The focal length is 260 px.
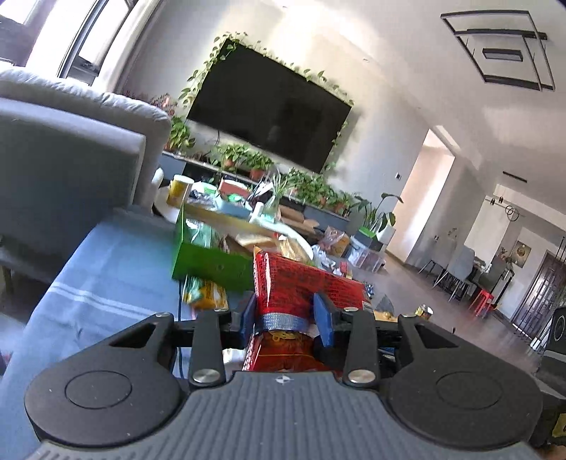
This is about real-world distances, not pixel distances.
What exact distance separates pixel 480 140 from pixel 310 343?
4.146m

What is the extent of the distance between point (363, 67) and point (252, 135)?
1.566 metres

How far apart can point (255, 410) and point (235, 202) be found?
1174mm

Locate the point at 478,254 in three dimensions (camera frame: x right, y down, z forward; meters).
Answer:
(3.825, 0.320, 4.130)

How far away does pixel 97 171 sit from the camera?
1.383ft

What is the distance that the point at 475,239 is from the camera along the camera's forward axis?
421.6cm

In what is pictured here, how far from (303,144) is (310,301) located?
273.1 cm

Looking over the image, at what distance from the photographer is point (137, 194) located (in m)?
0.596

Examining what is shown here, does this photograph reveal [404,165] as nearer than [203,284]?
No

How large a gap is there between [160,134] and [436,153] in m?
4.385

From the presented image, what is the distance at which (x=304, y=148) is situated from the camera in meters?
2.694

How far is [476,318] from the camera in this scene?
10.686 ft

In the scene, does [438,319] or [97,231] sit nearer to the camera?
[97,231]

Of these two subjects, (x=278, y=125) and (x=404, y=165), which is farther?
(x=404, y=165)

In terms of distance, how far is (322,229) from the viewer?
290.1 centimetres

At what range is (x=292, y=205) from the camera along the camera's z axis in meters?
2.689

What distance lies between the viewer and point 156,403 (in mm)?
49

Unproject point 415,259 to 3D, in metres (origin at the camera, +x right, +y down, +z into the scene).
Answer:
(2.311, 0.382, 4.181)

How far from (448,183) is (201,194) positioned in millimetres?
4104

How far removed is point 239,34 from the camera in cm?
195.8

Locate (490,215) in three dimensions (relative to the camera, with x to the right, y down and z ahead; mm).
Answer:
(4073, -434, 4019)

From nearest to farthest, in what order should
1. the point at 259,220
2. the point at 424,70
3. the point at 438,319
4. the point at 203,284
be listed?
1. the point at 203,284
2. the point at 259,220
3. the point at 424,70
4. the point at 438,319

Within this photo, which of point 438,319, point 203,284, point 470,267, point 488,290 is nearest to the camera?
point 203,284
